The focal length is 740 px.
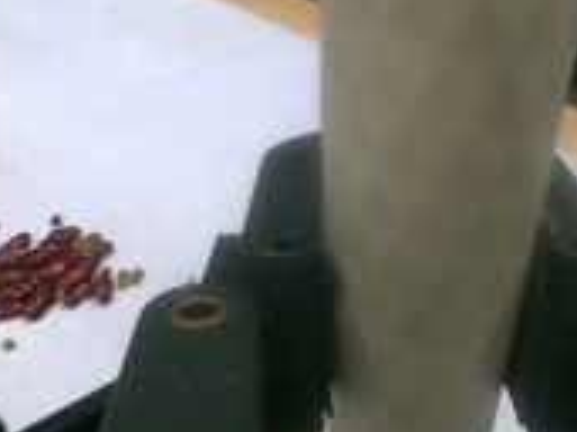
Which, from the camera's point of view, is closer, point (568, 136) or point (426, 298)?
point (426, 298)

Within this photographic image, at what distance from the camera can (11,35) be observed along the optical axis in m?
0.505

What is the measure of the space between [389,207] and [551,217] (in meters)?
0.022

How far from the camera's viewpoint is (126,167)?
0.397m

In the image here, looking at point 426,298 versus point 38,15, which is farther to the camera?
point 38,15

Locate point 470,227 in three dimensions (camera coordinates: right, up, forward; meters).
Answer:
(0.018, -0.001, 0.071)

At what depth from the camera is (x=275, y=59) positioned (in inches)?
20.11

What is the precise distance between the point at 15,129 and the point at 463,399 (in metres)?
0.378

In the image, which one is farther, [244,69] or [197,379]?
[244,69]

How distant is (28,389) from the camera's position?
0.280 meters

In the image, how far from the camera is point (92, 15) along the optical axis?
0.542 meters

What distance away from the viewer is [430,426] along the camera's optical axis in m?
0.087

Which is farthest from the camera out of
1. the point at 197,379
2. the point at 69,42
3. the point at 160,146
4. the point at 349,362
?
the point at 69,42

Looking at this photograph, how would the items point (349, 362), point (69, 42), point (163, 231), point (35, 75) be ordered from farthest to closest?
point (69, 42)
point (35, 75)
point (163, 231)
point (349, 362)

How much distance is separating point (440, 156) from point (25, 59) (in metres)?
0.464

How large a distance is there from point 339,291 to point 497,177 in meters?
0.023

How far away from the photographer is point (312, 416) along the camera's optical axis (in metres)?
0.083

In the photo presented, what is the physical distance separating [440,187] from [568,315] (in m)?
0.022

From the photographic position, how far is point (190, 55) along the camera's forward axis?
504 mm

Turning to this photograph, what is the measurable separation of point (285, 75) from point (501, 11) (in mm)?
440

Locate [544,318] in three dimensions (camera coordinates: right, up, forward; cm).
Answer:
(2.7, -1.1, 7.7)

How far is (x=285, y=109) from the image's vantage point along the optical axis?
0.456 meters

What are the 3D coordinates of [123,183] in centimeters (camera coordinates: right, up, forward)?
(-8.4, 1.7, 38.4)
